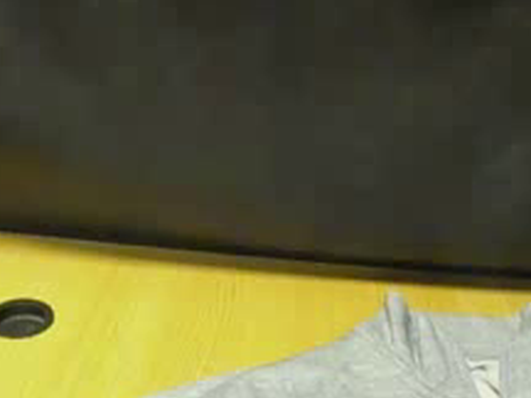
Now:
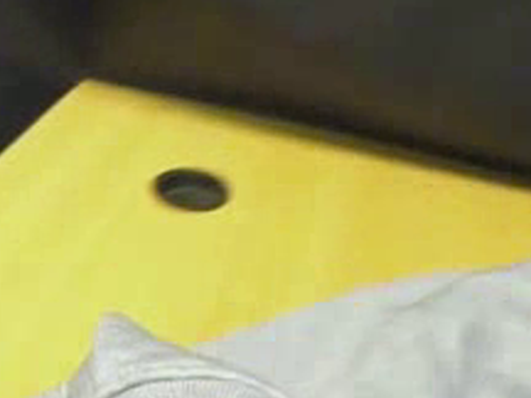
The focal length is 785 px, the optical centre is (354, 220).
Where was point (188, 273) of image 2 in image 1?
[9, 393]
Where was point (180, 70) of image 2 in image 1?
[17, 208]
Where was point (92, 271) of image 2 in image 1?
out of view
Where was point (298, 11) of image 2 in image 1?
[94, 142]
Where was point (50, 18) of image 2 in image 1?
out of view
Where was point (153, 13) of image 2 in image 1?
out of view
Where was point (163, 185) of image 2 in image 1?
out of view
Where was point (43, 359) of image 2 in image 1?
out of view
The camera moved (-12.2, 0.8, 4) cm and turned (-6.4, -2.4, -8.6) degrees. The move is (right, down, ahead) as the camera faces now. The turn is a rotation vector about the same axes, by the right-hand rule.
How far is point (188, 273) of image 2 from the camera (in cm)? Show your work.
Same point in image 1: (9, 393)
Lens distortion: too large to triangulate
Estimated depth ≈ 43.9 cm
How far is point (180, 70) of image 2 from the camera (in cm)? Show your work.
Same point in image 1: (17, 208)
Lens distortion: too large to triangulate
Estimated depth ≈ 59.7 cm
